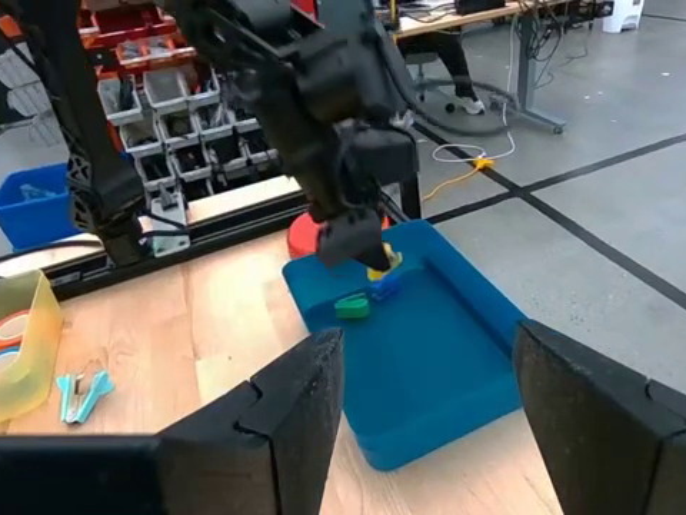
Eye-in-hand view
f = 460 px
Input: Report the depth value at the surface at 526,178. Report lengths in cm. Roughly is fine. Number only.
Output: 243
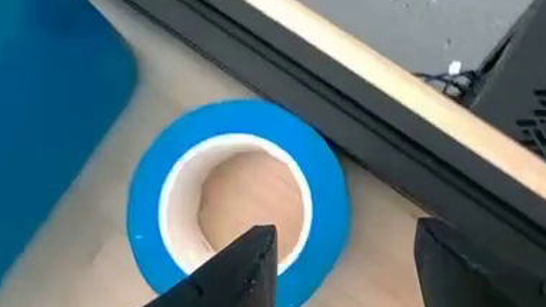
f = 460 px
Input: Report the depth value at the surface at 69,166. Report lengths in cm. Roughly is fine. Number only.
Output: 15
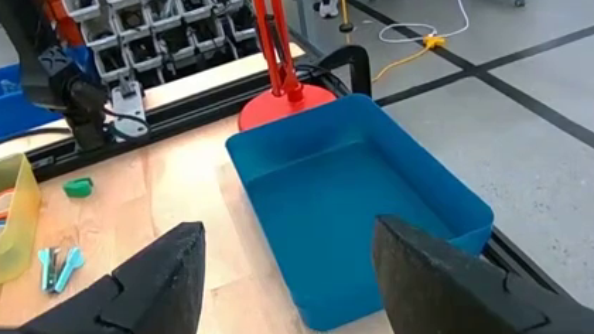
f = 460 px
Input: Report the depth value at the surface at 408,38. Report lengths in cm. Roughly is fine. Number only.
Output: 272
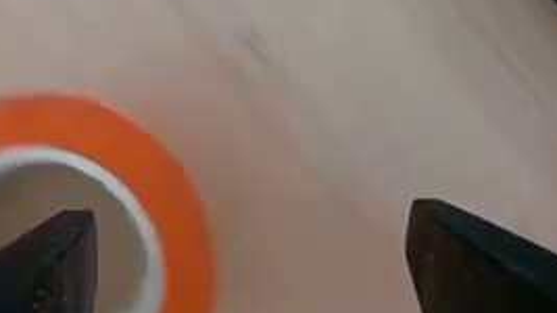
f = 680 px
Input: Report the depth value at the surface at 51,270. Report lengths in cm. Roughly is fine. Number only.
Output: 8
